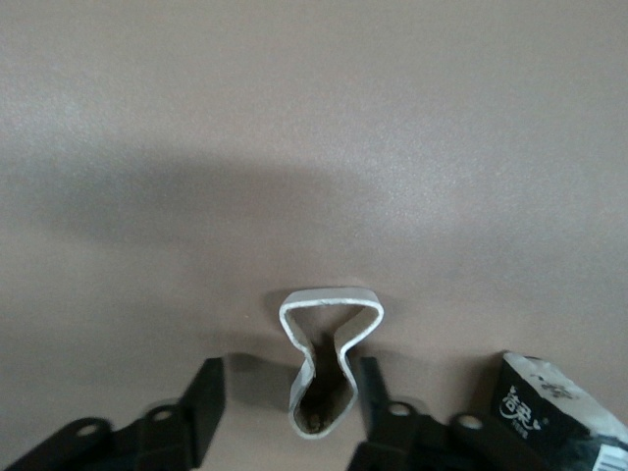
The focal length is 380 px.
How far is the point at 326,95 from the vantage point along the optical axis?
14.6 cm

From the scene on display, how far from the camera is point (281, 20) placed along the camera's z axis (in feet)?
0.467

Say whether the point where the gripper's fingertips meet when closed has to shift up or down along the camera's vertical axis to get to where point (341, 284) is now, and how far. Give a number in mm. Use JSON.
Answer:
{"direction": "up", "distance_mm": 41}

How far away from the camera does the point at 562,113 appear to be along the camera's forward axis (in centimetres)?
15.0

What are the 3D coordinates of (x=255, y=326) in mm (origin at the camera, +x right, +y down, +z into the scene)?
(-25, 36, 155)

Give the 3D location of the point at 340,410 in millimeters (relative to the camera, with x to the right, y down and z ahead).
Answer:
(9, 68, 148)

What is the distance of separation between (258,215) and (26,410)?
126 millimetres

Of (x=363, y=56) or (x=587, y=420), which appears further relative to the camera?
(x=363, y=56)

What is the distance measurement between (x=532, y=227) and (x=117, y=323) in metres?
0.174

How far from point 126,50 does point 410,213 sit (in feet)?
0.412

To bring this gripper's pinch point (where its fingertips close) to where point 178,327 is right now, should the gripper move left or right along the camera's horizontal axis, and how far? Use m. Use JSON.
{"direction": "left", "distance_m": 0.046}

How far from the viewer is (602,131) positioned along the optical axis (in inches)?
5.97

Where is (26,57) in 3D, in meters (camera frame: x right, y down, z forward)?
(-0.108, -0.067, 0.140)

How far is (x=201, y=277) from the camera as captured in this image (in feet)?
0.499

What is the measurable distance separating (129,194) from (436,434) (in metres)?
0.136

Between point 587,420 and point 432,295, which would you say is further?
point 432,295

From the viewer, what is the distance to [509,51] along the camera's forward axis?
0.481 feet

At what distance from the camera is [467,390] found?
162 millimetres

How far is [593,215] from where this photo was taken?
0.510 feet

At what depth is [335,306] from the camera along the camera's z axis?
155 millimetres

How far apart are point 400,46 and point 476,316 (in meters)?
0.113

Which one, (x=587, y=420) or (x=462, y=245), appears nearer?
(x=587, y=420)

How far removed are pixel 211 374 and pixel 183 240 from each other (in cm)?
5.2

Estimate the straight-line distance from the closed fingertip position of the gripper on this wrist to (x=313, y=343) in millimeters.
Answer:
20

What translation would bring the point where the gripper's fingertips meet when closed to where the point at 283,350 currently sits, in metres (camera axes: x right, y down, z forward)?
(-0.003, -0.013, -0.007)
